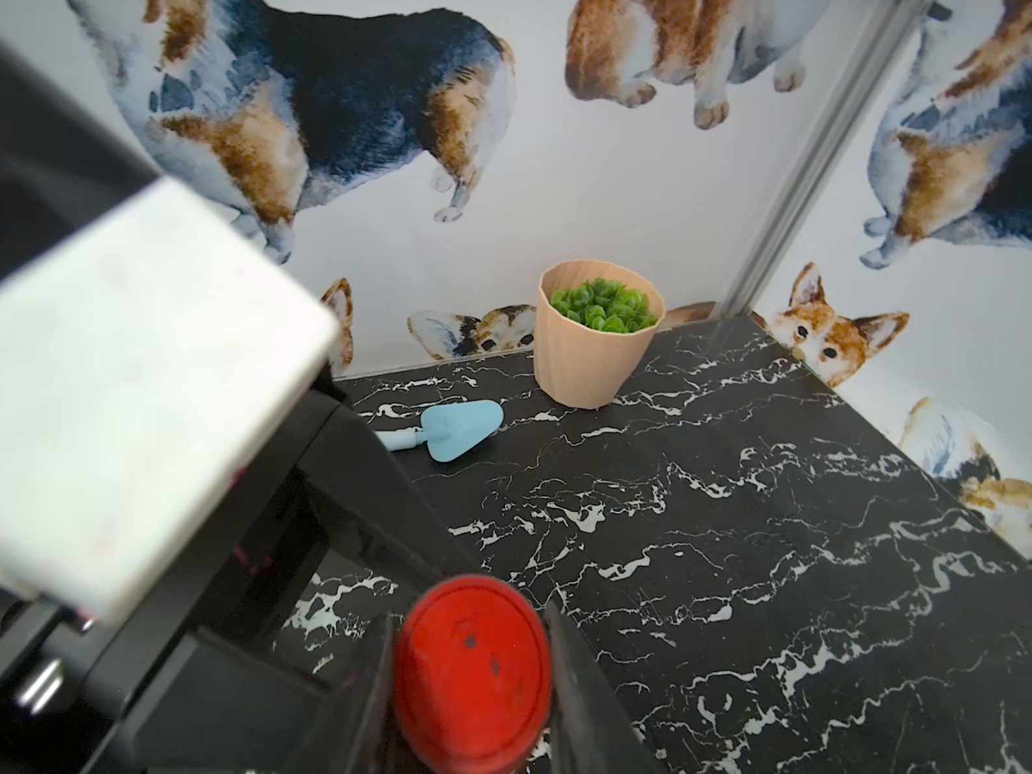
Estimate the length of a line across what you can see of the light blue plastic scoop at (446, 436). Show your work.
Actual size: about 6.2 cm
Endpoints: (432, 406), (456, 458)
Size in pixels = sqrt((456 - 432)^2 + (458 - 406)^2) = 57 px
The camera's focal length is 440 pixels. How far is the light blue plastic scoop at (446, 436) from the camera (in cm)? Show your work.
Distance = focal length * actual size / size in pixels = 440 * 6.2 / 57 = 47.9 cm
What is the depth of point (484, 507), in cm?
42.2
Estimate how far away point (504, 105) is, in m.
0.429
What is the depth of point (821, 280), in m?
0.596
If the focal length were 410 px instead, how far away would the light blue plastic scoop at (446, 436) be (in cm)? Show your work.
Distance = focal length * actual size / size in pixels = 410 * 6.2 / 57 = 44.6 cm
